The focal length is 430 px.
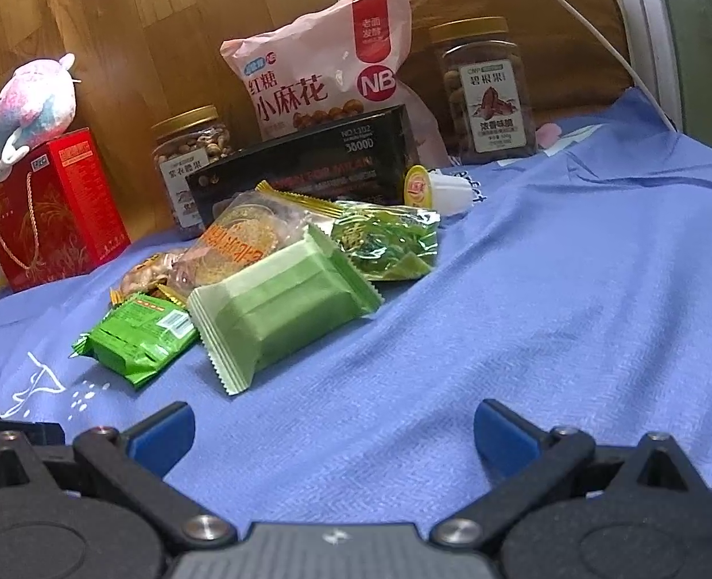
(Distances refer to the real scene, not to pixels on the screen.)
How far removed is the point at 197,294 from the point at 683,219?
1.012 feet

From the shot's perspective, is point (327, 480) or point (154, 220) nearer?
point (327, 480)

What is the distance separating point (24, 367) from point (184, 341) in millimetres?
173

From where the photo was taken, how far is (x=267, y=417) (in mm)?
177

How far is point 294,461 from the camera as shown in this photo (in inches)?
5.93

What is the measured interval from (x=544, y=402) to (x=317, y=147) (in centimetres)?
26.1

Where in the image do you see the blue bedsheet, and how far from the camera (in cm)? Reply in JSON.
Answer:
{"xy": [603, 302], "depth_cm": 18.0}

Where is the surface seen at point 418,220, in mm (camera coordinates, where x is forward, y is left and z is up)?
(280, -41, 46)

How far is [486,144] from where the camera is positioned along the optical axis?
0.435 meters

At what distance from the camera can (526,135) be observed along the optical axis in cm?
42.5

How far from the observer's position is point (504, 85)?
40.0 centimetres

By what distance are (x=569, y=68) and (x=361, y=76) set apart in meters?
0.287

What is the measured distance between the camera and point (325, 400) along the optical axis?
178 millimetres

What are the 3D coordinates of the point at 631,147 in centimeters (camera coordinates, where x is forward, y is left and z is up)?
(35.0, -27.9, 14.4)

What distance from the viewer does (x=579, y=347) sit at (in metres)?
0.162

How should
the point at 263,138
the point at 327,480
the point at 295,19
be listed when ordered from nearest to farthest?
the point at 327,480
the point at 295,19
the point at 263,138

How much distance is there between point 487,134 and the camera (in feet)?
1.411

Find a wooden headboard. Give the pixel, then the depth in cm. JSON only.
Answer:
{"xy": [126, 50], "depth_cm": 48.0}

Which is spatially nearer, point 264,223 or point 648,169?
point 264,223
